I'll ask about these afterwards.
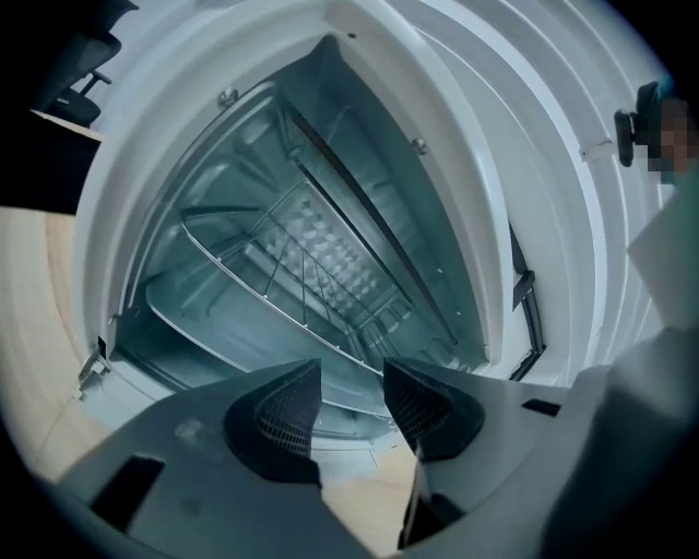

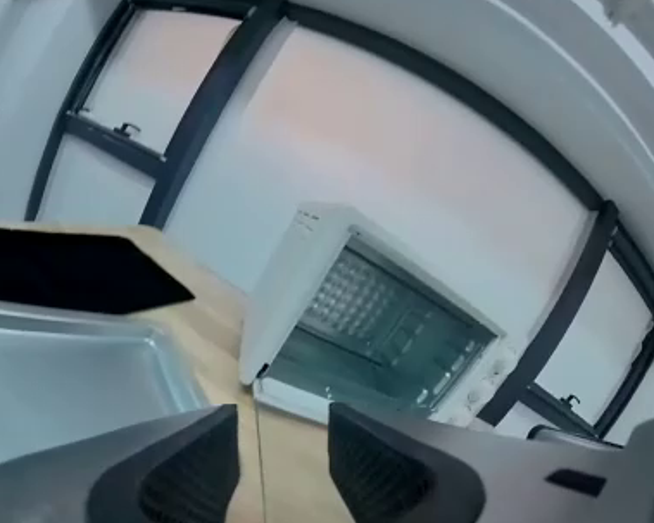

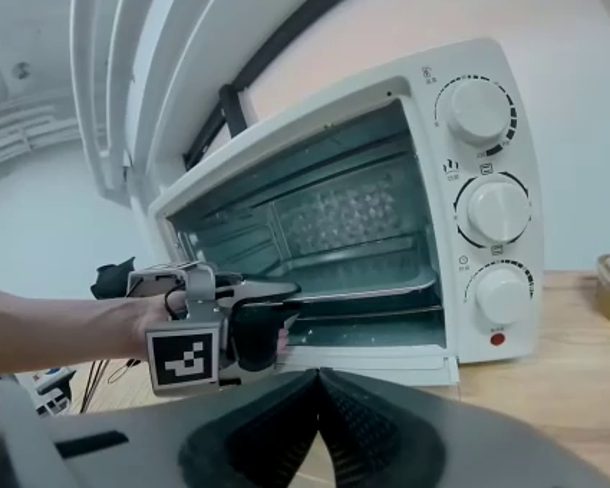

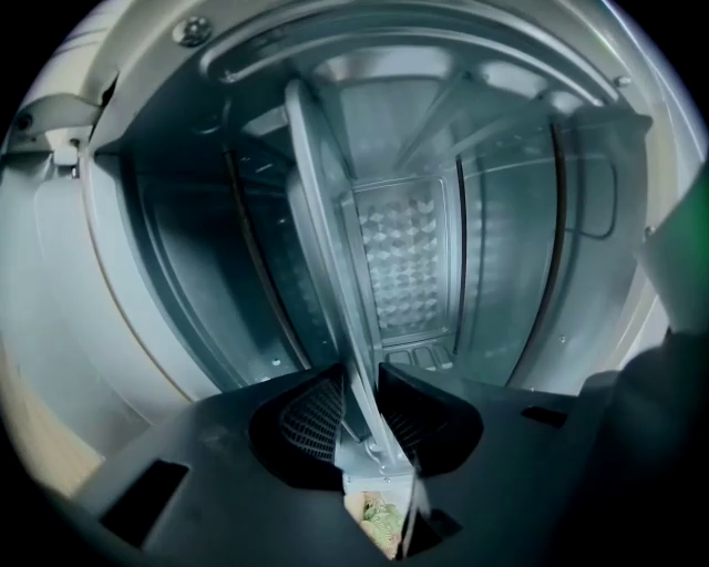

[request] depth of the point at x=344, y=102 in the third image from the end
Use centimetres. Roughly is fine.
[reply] 94 cm
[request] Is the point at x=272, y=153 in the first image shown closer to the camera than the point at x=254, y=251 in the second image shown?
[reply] Yes
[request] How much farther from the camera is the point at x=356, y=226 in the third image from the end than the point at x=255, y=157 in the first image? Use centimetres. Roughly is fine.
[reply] 20 cm
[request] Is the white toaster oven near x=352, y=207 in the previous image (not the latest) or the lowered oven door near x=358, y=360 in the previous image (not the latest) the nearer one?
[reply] The lowered oven door
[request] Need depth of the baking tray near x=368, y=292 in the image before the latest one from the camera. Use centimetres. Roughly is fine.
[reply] 21 cm
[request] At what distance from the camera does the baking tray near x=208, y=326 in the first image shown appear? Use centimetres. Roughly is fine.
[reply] 9 cm
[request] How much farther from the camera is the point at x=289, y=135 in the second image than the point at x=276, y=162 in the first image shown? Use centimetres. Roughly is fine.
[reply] 84 cm
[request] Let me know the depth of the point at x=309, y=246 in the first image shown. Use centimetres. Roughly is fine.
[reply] 28 cm
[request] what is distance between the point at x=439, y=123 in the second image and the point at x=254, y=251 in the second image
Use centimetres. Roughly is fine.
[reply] 87 cm
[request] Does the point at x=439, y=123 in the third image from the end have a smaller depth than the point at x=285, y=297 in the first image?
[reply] No
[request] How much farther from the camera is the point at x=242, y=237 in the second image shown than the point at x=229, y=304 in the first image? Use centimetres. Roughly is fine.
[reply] 83 cm
